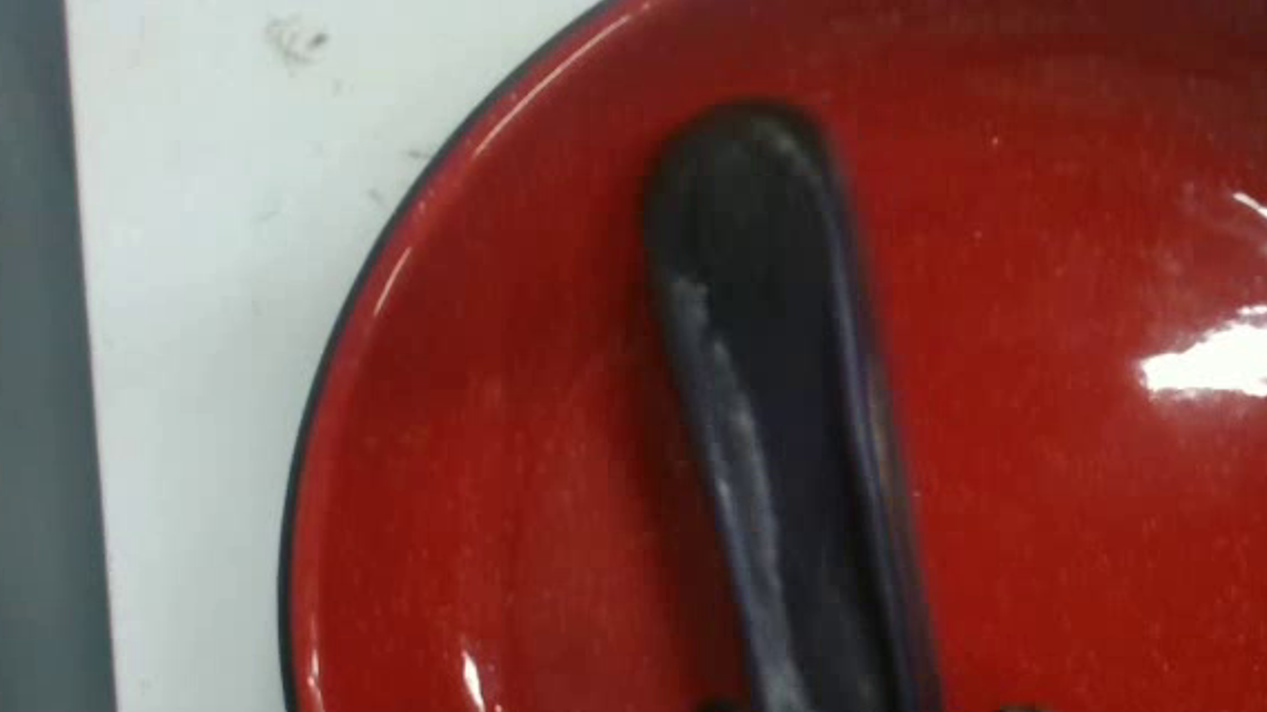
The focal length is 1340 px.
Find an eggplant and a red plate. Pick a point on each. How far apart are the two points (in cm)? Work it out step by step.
Eggplant: at (789, 441), depth ≈ 24.1 cm
Red plate: at (488, 555), depth ≈ 25.5 cm
Gap across the image ≈ 5.9 cm
Depth gap = 25.5 − 24.1 = 1.4 cm
Straight-line distance = √(gap across the image² + depth gap²) = √(5.9² + 1.4²) = 6.1 cm
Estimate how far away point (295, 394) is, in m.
0.278
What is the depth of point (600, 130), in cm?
25.2
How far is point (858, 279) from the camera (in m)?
0.244
